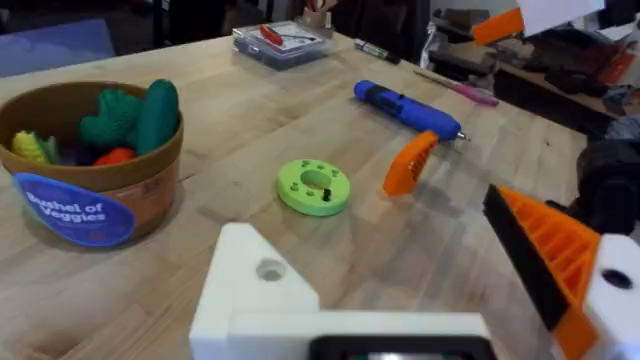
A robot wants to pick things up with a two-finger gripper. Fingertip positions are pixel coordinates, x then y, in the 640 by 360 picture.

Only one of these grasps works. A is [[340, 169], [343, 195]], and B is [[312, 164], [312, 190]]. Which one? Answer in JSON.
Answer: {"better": "B", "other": "finger_hits_object"}

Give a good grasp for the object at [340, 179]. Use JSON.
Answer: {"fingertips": [[315, 187], [340, 220]]}

